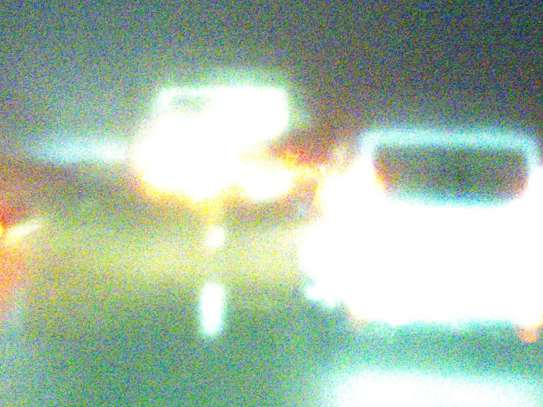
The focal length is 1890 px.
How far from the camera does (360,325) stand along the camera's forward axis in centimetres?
1325

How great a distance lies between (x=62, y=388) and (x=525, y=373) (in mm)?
3315

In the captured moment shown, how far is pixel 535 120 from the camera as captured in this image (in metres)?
13.5

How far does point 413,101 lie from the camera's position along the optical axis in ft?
44.3

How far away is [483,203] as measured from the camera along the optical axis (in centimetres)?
1330

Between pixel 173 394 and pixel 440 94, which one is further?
pixel 440 94

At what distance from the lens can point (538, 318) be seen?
13.3 metres

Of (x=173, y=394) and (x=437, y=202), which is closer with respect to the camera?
(x=173, y=394)

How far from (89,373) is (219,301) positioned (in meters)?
7.63

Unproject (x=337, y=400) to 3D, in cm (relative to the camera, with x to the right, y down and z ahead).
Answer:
(43, 128, 1239)

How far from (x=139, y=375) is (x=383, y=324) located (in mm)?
1760

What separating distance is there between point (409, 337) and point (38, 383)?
8.71ft

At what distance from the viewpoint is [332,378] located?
44.0 feet

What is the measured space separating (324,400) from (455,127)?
239cm

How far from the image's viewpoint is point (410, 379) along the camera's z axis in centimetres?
1325

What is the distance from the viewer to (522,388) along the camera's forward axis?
13314 millimetres

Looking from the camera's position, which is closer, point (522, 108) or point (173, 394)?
point (173, 394)

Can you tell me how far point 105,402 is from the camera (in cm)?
1172

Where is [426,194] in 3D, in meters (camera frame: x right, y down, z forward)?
(1.10, -0.06, 13.40)

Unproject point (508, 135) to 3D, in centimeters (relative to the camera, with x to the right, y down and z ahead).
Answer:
(168, -49, 1347)

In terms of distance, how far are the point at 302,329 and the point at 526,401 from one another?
1616 mm
